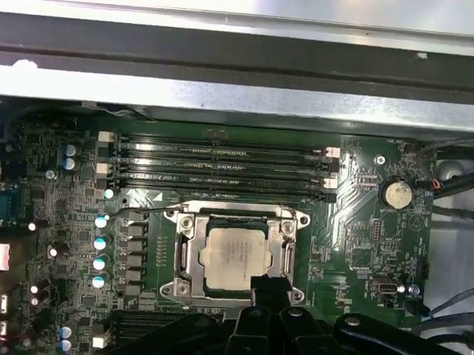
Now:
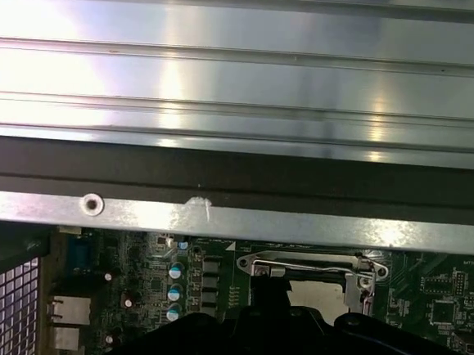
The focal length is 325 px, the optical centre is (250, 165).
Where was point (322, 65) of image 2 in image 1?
[250, 25]
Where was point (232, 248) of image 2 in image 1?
[159, 198]
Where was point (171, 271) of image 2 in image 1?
[97, 220]
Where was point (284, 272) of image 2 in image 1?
[208, 220]
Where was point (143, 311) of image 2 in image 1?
[71, 262]
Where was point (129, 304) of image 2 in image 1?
[54, 253]
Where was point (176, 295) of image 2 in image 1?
[102, 244]
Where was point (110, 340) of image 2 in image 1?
[34, 291]
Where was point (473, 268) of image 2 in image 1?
[389, 216]
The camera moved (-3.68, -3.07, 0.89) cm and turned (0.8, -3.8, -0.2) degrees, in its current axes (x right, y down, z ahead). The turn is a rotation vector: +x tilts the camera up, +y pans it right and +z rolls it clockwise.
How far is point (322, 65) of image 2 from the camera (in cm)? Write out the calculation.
In image 1: (250, 25)
Lens distortion: small
Without the rotation = (250, 25) rotated by (-0.8, 3.8, 0.2) degrees = (272, 30)
Parallax in x = 272 - 322 = -50 px
Pixels from centre = 272 - 250 = 22 px
Depth = (focal length * move right - pixels from centre * move ahead) / parallax = (325 * (-3.68) - 22 * 0.89) / (-50) = (-1196 - 19.58) / (-50) = -1215.58 / (-50) = 24.3 cm
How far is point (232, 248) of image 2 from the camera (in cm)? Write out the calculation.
In image 1: (159, 198)
Lens distortion: small
Without the rotation = (159, 198) rotated by (-0.8, 3.8, 0.2) degrees = (182, 202)
Parallax in x = 182 - 232 = -50 px
Pixels from centre = 182 - 250 = -68 px
Depth = (focal length * move right - pixels from centre * move ahead) / parallax = (325 * (-3.68) - (-68) * 0.89) / (-50) = (-1196 - (-60.52)) / (-50) = -1135.48 / (-50) = 22.7 cm
